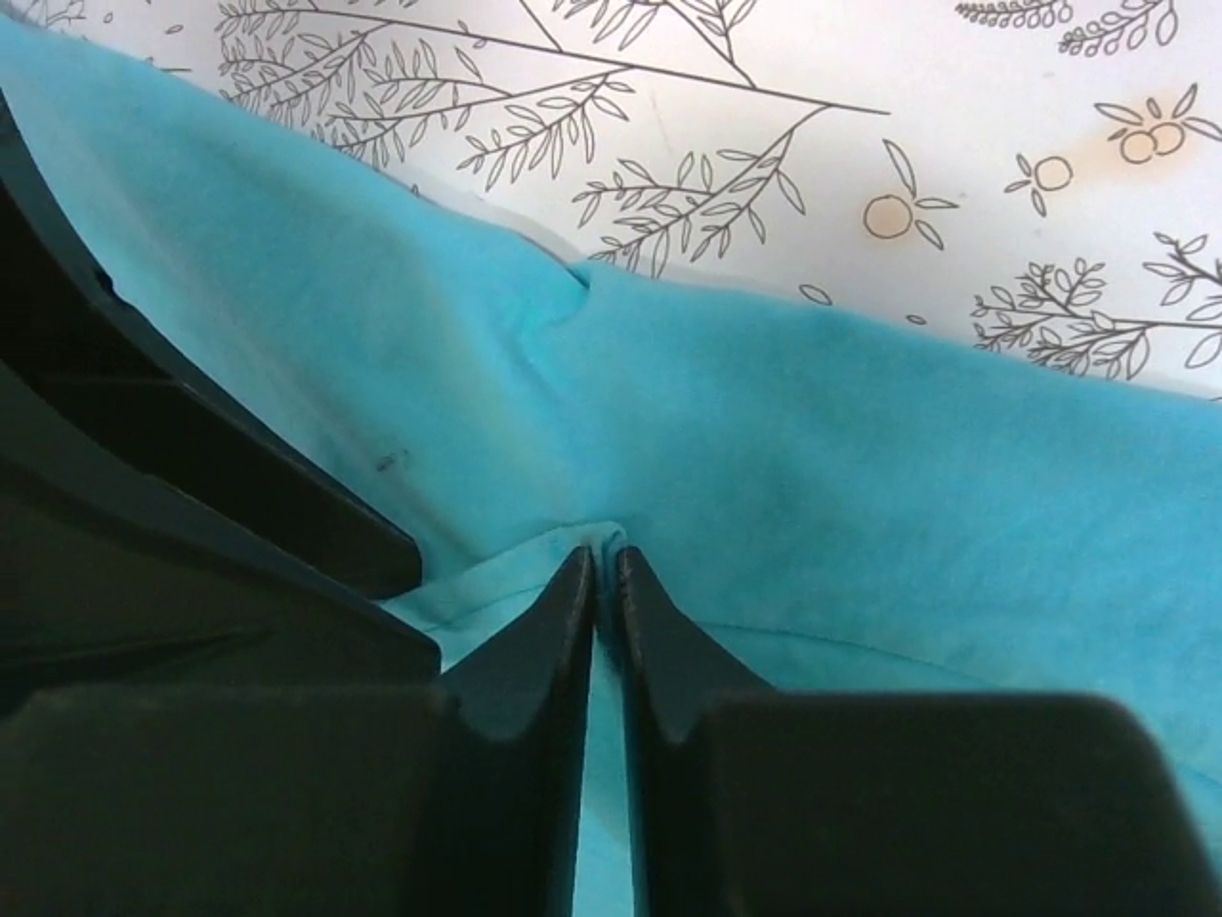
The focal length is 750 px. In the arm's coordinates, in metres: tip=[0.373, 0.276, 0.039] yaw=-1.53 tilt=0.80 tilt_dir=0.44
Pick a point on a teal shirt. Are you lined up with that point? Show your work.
Teal shirt: at (860, 478)
Spot straight below the gripper: (616, 555)
Offset right in the image: about 0.047 m
Offset up in the image: about 0.018 m
Image right, in the arm's axes = (cos(yaw), sin(yaw)) = (cos(-1.53), sin(-1.53)) = (0.041, -0.999)
Image up, in the arm's axes = (-sin(yaw), cos(yaw)) = (0.999, 0.041)
Move = offset right * image right + offset up * image up = 0.047 * (0.041, -0.999) + 0.018 * (0.999, 0.041) = (0.020, -0.046) m
Target = tip + move = (0.373, 0.276) + (0.020, -0.046) = (0.393, 0.230) m
Distance to move = sqrt(0.020^2 + (-0.046)^2) = 0.050 m
Lined up (within 0.02 m)? 0.050 >= 0.02, so no
